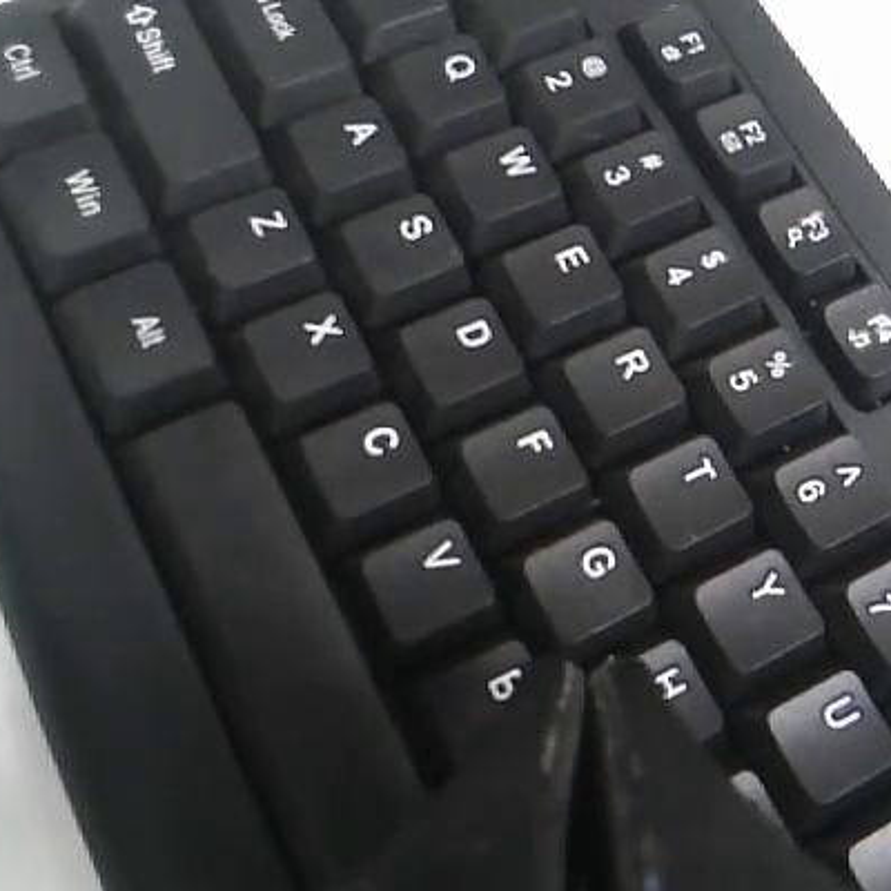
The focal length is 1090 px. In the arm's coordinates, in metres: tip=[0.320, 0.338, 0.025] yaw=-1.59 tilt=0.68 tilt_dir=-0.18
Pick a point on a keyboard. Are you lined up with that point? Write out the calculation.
Keyboard: pixel (390, 350)
Where the gripper would land if lowered vertically: (561, 803)
Error right in the image ≈ -0.025 m
Error up in the image ≈ 0.062 m
Image right, in the arm's axes = (cos(yaw), sin(yaw)) = (cos(-1.59), sin(-1.59)) = (-0.019, -1.000)
Image up, in the arm's axes = (-sin(yaw), cos(yaw)) = (1.000, -0.019)
Move = error right × image right + error up × image up = -0.025 × (-0.019, -1.000) + 0.062 × (1.000, -0.019) = (0.062, 0.024) m
Target = tip + move = (0.320, 0.338) + (0.062, 0.024) = (0.382, 0.362) m
Distance to move = √(0.062² + 0.024²) = 0.066 m
Lined up (within 0.02 m)? 0.066 ≥ 0.02, so no
